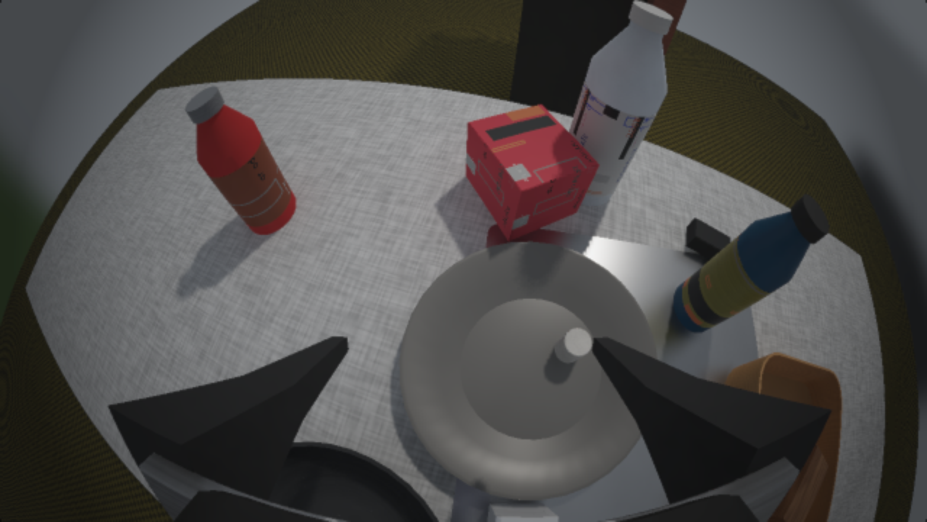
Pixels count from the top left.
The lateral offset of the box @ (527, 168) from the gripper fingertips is 42mm to the right.
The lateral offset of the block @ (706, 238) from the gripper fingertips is 239mm to the right.
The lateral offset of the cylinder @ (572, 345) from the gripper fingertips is 71mm to the right.
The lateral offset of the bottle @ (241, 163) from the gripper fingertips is 178mm to the left.
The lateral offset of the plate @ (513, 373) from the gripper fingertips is 32mm to the right.
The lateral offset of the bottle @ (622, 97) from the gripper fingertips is 109mm to the right.
